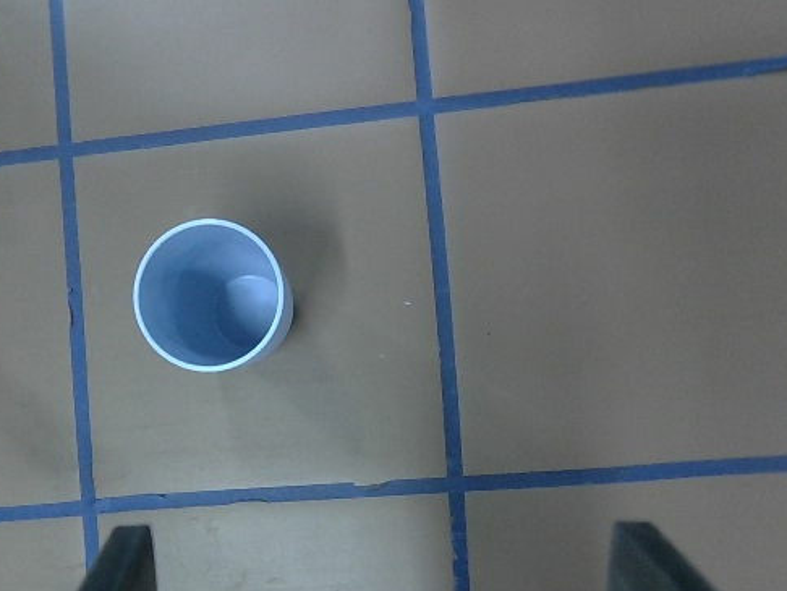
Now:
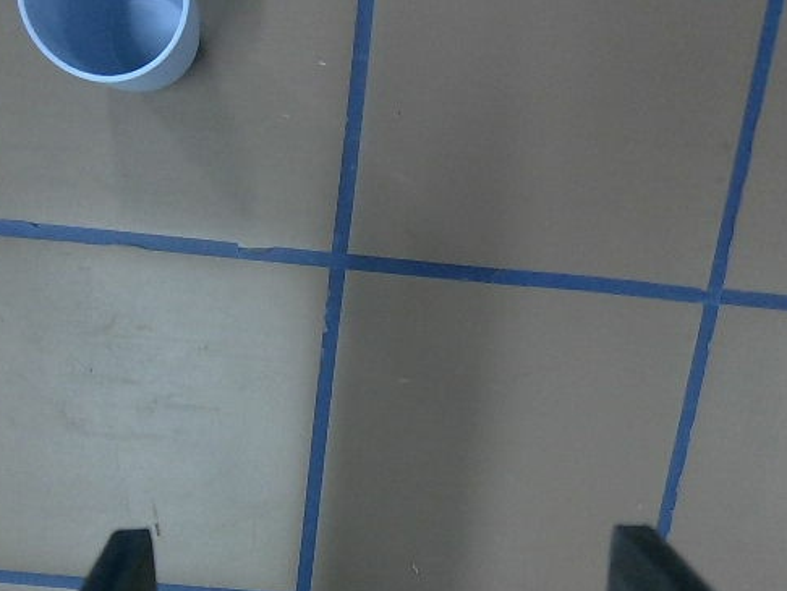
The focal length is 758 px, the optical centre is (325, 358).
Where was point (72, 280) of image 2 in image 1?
[201, 543]
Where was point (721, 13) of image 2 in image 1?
[785, 187]
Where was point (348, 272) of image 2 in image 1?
[468, 494]
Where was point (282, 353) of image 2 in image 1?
[415, 587]
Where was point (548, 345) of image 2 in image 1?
[694, 539]
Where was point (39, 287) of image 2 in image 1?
[171, 554]
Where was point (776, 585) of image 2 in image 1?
out of view
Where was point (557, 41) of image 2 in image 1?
[628, 242]
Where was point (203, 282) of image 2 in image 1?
[326, 526]
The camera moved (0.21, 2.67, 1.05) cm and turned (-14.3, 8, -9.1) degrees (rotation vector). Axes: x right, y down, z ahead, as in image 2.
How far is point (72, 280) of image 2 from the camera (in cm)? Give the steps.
Same point in image 1: (201, 543)
Lens distortion: small
With the camera's turn undone = (201, 543) rotated by (14.3, -8, 9.1) degrees = (80, 323)
Parallax in y = 323 - 280 = 43 px
Pixels from centre = 323 - 358 = -35 px
Depth = (focal length × move down - pixels from centre × move ahead) / parallax = (758 × 2.67 - (-35) × 1.05) / 43 = (2023.86 - (-36.75)) / 43 = 2060.61 / 43 = 47.9 cm
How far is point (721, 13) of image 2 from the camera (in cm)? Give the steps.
Same point in image 1: (785, 187)
Lens distortion: small
With the camera's turn undone = (785, 187) rotated by (14.3, -8, 9.1) degrees = (715, 65)
Parallax in y = 65 - 13 = 52 px
Pixels from centre = 65 - 358 = -293 px
Depth = (focal length × move down - pixels from centre × move ahead) / parallax = (758 × 2.67 - (-293) × 1.05) / 52 = (2023.86 - (-307.65)) / 52 = 2331.51 / 52 = 44.8 cm
